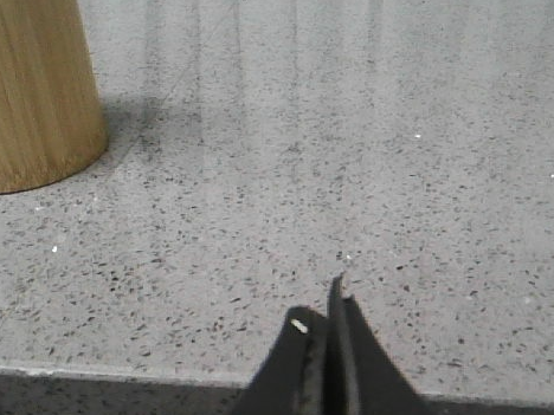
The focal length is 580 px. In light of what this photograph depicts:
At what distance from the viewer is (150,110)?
34.4cm

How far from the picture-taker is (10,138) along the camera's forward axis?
0.854ft

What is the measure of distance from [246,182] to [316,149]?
0.045m

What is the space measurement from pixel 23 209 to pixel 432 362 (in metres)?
0.184

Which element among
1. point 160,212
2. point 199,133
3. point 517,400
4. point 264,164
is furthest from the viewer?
point 199,133

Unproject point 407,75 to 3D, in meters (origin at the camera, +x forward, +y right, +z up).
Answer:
(0.376, 0.086, 0.087)

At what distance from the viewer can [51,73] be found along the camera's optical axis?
0.257m

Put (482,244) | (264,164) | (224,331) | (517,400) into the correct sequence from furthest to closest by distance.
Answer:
(264,164) → (482,244) → (224,331) → (517,400)

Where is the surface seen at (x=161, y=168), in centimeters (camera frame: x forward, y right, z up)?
(28.7, -5.6, 1.9)

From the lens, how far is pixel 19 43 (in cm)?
24.3

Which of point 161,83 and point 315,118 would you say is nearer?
point 315,118

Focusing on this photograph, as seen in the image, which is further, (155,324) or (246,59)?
(246,59)

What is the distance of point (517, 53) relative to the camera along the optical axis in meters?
0.403

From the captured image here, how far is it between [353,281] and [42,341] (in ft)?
0.350

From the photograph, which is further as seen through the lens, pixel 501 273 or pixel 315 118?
pixel 315 118

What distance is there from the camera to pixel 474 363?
181 millimetres

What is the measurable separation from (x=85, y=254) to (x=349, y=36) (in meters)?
0.290

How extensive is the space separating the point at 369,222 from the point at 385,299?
4.6cm

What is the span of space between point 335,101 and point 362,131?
0.141 ft

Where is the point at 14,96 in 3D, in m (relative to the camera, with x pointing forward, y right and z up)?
(0.252, -0.109, 0.047)

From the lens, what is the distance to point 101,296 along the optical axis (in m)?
0.214

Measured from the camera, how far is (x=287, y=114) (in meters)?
0.335

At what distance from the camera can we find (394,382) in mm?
83
